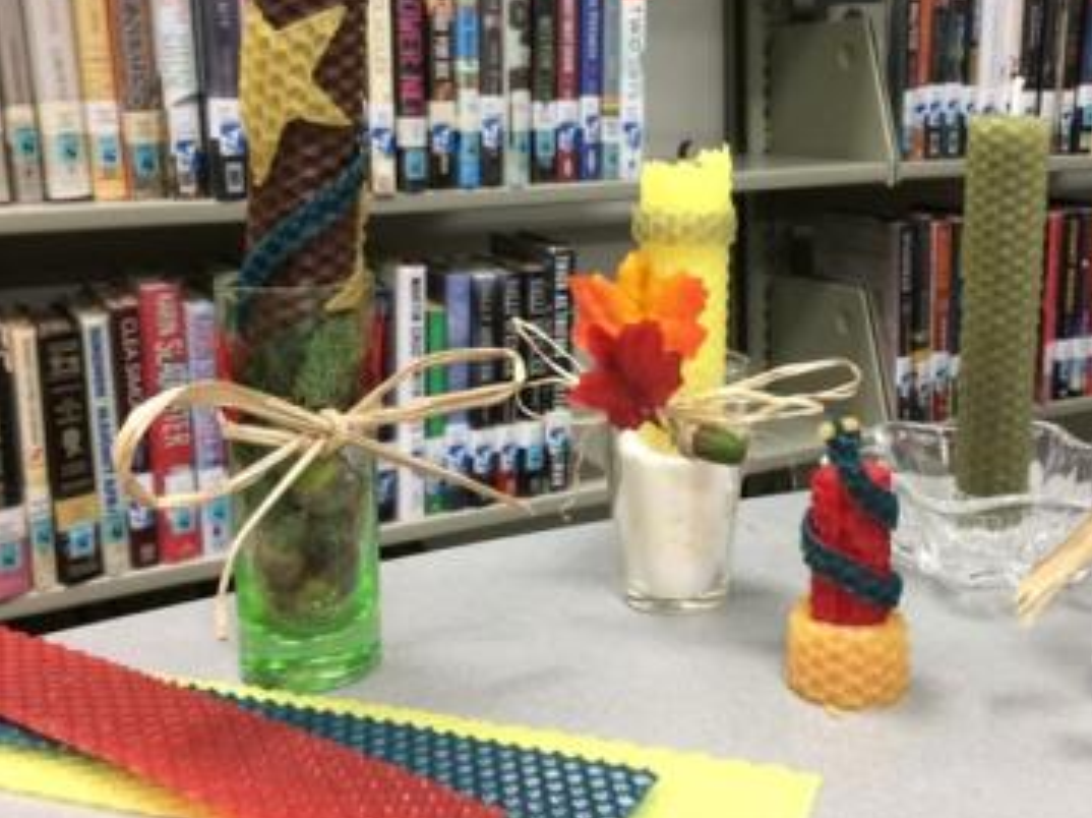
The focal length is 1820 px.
Query: Planning a pinch grasp on the green taper candle at pixel (1002, 300): how wide is it? (in millimeters) Digits only.
Result: 32
Query: Quick one: depth of the black book at pixel (218, 32)? (in millimeters) Digits only.
Result: 1250
Query: Tell me which of the raffia ribbon at pixel (309, 437) and the white book at pixel (175, 35) sits nearer to the lens.
Result: raffia ribbon
Query: Next: overall length of the green taper candle at pixel (1002, 300). (in millimeters) Digits only.
Result: 161
Query: What's your best estimate of how long the raffia ribbon at pixel (309, 437) is? (in millimeters) Digits only.
Result: 153
